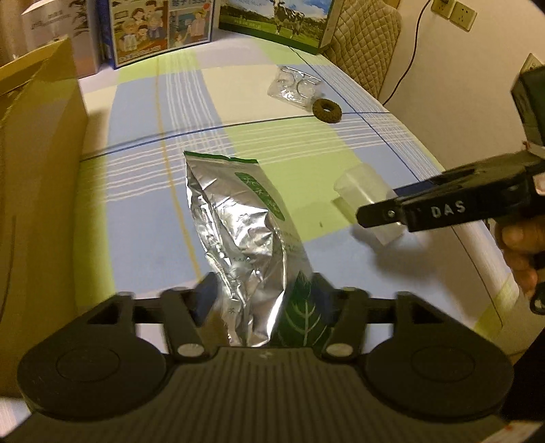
From the viewpoint of this photo, the silver foil pouch at (x=238, y=232) is 14.5 centimeters away.
Along the camera's viewing axis, the checked tablecloth at (x=143, y=211) is 21.6 centimeters out.
The spot at pixel (x=463, y=80) and the spot at pixel (x=98, y=161) differ in depth, and the closer of them is the spot at pixel (x=98, y=161).
